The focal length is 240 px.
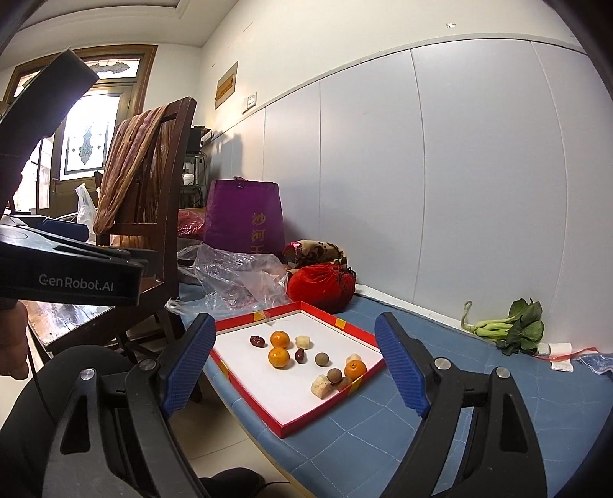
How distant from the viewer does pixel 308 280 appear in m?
0.600

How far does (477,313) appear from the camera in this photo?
1.439ft

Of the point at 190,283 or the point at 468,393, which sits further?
the point at 190,283

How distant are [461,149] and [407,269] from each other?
355 millimetres

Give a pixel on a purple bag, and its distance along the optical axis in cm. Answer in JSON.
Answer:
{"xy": [245, 218], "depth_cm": 68.1}

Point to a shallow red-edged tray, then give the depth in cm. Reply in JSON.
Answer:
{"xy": [295, 425], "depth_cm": 22.6}

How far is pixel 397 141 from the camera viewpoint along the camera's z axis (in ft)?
1.852

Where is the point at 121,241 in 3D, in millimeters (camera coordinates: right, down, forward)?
(-601, -33, 659)

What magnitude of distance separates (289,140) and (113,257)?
0.974 meters

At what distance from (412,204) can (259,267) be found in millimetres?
448

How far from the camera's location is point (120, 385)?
0.059 metres

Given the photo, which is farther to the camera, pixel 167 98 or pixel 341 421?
pixel 167 98

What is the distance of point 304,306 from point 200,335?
18.86 inches

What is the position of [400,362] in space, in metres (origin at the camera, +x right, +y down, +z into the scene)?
(0.046, 0.048, 0.086)

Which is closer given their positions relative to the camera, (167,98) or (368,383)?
(368,383)

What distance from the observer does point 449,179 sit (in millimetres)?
471

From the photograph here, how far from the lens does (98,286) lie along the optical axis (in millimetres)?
71

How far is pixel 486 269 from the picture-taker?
1.384ft

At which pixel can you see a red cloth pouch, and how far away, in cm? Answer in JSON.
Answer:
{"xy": [321, 285], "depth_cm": 57.0}

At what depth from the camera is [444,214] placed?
498 millimetres
